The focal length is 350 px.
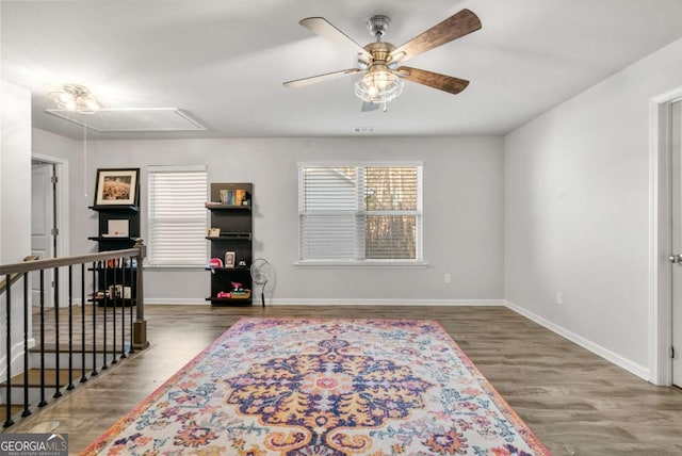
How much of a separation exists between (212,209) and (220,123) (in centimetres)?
135

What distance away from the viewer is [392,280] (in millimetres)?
5098

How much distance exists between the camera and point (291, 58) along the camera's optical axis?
2664 mm

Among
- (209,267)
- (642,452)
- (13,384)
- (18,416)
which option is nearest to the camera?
(642,452)

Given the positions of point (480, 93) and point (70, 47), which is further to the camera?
point (480, 93)

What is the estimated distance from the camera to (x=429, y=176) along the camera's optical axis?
509 cm

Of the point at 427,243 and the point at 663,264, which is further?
the point at 427,243

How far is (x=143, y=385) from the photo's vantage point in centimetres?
257

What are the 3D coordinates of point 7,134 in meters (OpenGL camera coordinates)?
(-2.99, 0.84, -3.12)

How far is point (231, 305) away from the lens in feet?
16.6

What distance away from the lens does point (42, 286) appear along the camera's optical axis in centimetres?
230

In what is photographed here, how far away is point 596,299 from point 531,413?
166 centimetres

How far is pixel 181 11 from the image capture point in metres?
2.09

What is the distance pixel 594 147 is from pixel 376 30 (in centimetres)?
244

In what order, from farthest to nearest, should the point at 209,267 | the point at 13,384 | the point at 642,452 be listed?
1. the point at 209,267
2. the point at 13,384
3. the point at 642,452

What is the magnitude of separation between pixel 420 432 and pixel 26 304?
2657mm

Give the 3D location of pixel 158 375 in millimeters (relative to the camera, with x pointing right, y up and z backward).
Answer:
(-1439, -1162, -2736)

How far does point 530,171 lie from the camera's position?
4375mm

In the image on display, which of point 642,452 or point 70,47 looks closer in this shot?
point 642,452

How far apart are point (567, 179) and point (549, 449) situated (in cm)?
278

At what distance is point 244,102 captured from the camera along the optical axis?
3.65m

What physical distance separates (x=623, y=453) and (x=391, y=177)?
392 cm

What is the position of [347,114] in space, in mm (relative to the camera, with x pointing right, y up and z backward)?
(80, 1313, -4020)
